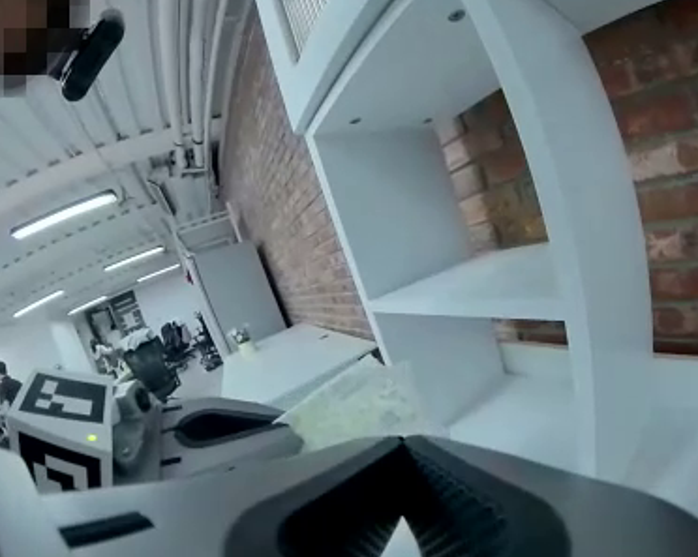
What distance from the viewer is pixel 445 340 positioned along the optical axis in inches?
16.43

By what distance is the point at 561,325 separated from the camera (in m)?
0.42

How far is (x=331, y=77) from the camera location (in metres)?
0.27

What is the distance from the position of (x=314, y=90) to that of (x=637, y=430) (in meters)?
0.53

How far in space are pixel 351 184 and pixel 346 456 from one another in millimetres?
337

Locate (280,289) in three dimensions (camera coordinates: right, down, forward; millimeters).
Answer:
(-551, 87, 2301)

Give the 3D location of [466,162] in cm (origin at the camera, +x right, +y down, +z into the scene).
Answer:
(21.9, -23.0, 50.0)

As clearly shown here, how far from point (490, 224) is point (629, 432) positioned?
1.377 ft

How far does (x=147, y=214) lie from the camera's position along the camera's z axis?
12.577 feet

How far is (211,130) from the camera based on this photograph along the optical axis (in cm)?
251.1

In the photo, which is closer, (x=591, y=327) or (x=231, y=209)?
(x=591, y=327)

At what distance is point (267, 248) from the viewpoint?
7.213 feet

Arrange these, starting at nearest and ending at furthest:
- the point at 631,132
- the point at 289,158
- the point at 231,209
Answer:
the point at 631,132, the point at 289,158, the point at 231,209

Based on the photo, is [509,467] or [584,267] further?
[584,267]

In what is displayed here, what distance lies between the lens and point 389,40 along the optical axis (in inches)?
7.81

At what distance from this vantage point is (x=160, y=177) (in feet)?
9.68

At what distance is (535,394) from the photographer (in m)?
0.38

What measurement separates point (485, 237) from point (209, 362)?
5.04m

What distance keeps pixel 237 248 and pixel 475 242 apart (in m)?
2.07

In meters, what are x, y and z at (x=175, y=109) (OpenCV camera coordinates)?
(-1.247, -1.174, 1.761)

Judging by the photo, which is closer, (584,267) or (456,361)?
(584,267)

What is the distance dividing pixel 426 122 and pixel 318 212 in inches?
32.10

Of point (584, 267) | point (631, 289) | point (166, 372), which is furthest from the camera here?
point (166, 372)
